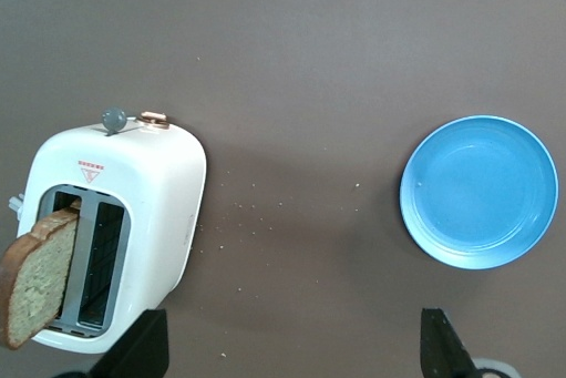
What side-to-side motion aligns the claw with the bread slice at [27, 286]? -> left by 23.6 centimeters
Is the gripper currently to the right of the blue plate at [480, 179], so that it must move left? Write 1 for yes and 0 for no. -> 0
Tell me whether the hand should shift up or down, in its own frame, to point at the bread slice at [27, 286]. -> down
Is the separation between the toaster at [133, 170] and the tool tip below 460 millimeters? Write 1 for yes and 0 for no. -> 1
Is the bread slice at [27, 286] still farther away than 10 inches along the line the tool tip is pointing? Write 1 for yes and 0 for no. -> 0
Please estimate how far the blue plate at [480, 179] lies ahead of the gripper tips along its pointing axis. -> 39.3 centimeters
